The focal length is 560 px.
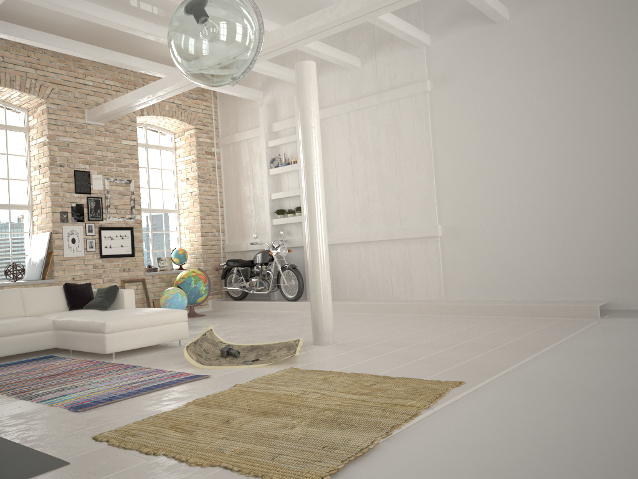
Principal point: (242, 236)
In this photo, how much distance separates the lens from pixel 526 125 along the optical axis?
25.1 ft

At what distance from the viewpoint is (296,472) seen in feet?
8.16

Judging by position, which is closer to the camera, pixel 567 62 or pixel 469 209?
pixel 567 62

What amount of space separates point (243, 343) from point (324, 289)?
3.83 ft

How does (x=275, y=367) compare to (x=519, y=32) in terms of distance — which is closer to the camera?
(x=275, y=367)

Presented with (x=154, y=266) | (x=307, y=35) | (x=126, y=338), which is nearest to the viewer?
(x=126, y=338)

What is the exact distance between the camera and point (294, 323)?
8.13 m

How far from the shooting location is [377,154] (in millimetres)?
9212

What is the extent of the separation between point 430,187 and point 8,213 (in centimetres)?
676

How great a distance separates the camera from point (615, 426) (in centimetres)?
292

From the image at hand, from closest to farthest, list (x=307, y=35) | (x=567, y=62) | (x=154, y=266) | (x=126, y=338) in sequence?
(x=126, y=338)
(x=307, y=35)
(x=567, y=62)
(x=154, y=266)

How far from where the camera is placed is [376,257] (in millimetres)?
9250

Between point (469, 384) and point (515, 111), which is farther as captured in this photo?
point (515, 111)

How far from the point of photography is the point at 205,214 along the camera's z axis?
1131 cm

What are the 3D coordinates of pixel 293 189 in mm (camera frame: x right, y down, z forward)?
(964, -877, 10435)

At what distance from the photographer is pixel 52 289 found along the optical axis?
292 inches

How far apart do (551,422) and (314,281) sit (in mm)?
3148

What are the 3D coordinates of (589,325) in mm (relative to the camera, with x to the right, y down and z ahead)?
(3898, 1002, 6246)

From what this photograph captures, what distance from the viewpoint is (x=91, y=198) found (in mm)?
9394

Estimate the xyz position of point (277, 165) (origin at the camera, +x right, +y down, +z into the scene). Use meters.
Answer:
(0.67, -1.36, 10.63)

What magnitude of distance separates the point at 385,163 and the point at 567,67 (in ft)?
9.31

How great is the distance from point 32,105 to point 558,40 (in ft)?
25.9

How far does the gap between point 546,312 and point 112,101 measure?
695cm
